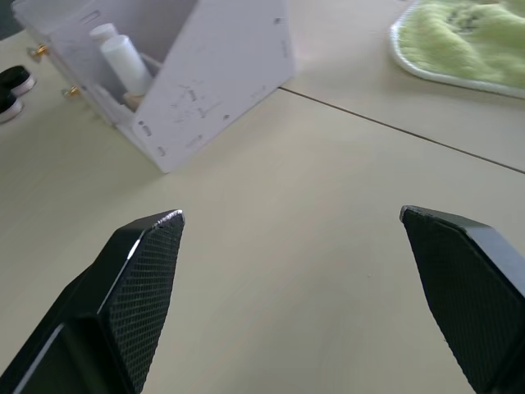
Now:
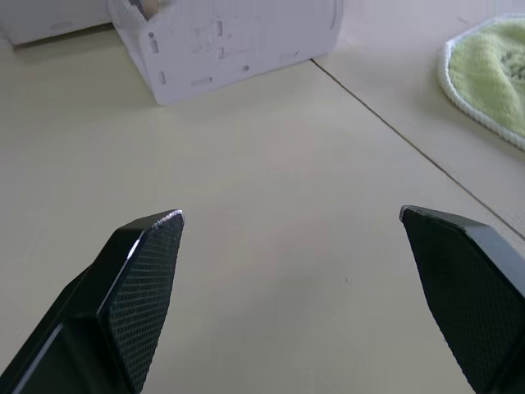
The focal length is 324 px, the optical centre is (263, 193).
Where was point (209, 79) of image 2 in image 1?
[199, 137]
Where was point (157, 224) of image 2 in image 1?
on the gripper
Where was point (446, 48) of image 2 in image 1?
[393, 30]
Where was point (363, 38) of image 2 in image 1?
[319, 51]
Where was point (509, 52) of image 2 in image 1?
[453, 11]
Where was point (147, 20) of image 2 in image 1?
[134, 112]
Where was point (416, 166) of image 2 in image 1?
[398, 143]
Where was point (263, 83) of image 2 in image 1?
[245, 122]
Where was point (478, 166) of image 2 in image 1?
[456, 122]
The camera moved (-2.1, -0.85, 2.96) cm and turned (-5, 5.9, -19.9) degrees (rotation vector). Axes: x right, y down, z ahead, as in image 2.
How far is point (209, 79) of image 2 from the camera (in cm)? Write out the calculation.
In image 1: (199, 137)
Lens distortion: small
Corrected for the turn = (199, 137) rotated by (5, -5.9, 19.9) degrees = (192, 81)
Shift in x = 192 − 209 = -17 px
Pixels from centre = 192 − 263 = -71 px
Depth = (focal length × move right − pixels from centre × move ahead) / shift = (324 × (-2.1) − (-71) × 2.96) / (-17) = (-680.4 − (-210.16)) / (-17) = -470.24 / (-17) = 27.7 cm
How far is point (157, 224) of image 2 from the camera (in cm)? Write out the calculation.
In image 1: it moves with the camera, so can't triangulate
Depth by eye ≈ 8.0 cm
